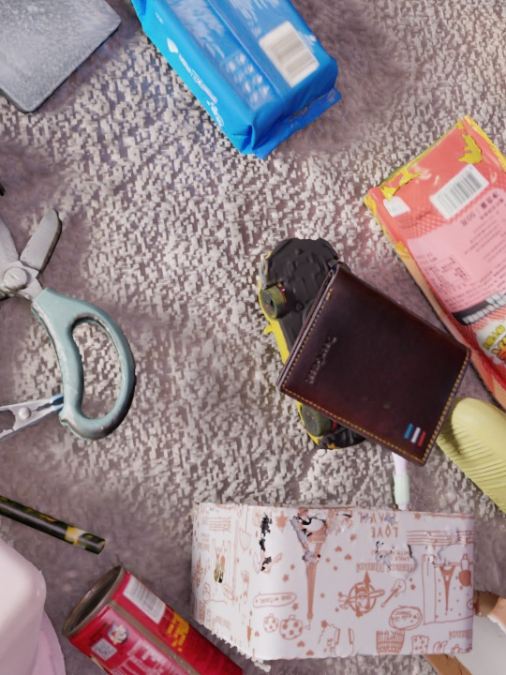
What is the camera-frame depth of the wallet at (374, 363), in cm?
59.3
